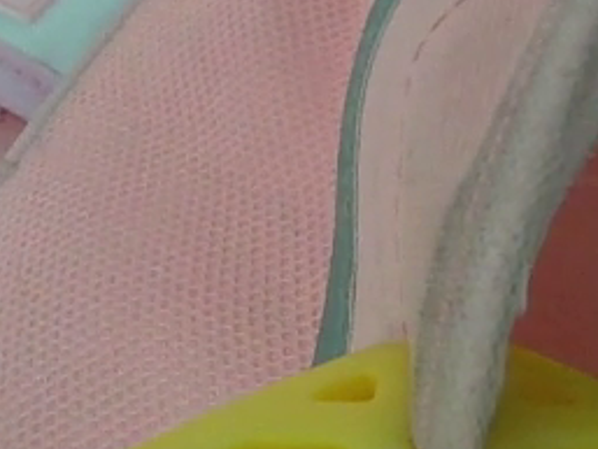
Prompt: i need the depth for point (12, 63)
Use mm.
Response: approx. 203 mm

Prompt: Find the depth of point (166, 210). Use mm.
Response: approx. 170 mm

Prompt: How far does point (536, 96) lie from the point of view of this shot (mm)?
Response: approx. 75 mm

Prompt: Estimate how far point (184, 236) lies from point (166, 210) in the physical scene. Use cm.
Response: approx. 0.6 cm

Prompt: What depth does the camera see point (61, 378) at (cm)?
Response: approx. 16.3 cm

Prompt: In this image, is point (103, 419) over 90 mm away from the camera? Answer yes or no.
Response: yes

